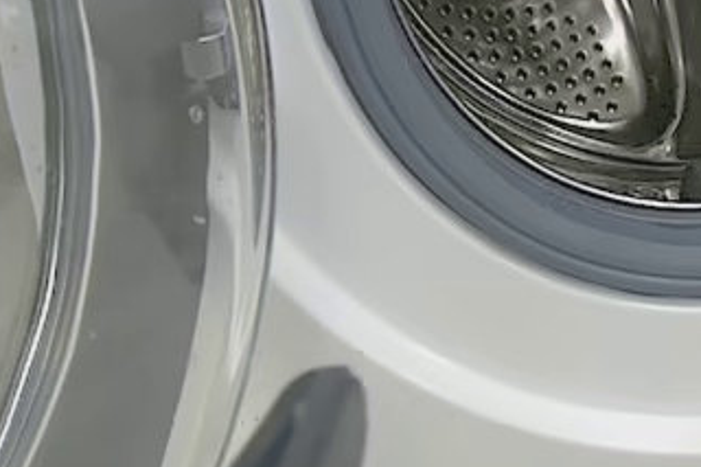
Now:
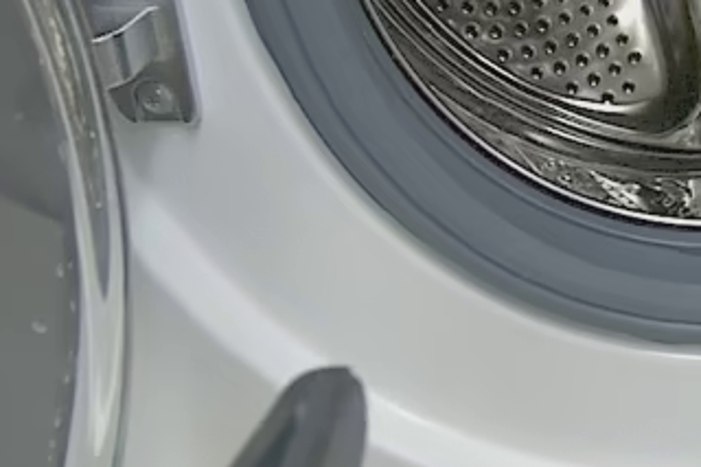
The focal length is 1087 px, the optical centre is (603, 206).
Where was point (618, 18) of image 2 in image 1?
[604, 45]
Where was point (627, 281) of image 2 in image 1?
[616, 243]
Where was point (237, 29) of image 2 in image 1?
[314, 48]
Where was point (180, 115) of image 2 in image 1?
[258, 98]
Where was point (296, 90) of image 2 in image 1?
[352, 79]
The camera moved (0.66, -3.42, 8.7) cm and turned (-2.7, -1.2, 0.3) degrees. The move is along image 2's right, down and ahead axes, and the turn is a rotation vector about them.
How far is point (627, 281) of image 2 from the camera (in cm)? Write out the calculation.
Match in image 1: (616, 243)
Lens distortion: small
Corrected for the turn = (616, 243) rotated by (2.7, 1.2, -0.3) degrees = (639, 192)
Parallax in y = 192 - 281 = -89 px
Pixels from centre = 192 - 206 = -14 px
Depth = (focal length × move down - pixels from centre × move ahead) / parallax = (1087 × (-3.42) - (-14) × 8.7) / (-89) = (-3717.54 - (-121.8)) / (-89) = -3595.74 / (-89) = 40.4 cm
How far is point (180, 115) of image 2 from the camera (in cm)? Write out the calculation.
Match in image 1: (258, 98)
Lens distortion: small
Corrected for the turn = (258, 98) rotated by (2.7, 1.2, -0.3) degrees = (280, 49)
Parallax in x = 280 - 180 = 100 px
Pixels from centre = 280 - 603 = -323 px
Depth = (focal length × move right - pixels from centre × move ahead) / parallax = (1087 × 0.66 - (-323) × 8.7) / 100 = (717.42 - (-2810.1)) / 100 = 3527.52 / 100 = 35.3 cm
